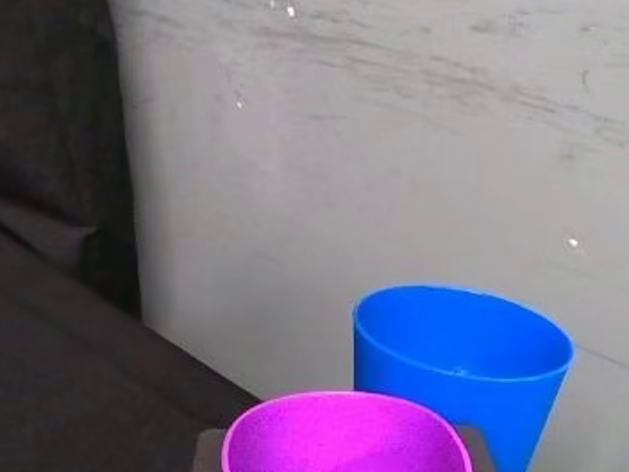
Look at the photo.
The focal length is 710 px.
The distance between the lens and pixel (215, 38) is 787mm.
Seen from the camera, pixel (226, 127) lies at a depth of 822mm.
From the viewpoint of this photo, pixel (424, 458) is 160mm away.
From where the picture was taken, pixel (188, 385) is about 463mm away.
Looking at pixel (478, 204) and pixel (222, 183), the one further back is pixel (222, 183).
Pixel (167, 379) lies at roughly 466mm from the camera.
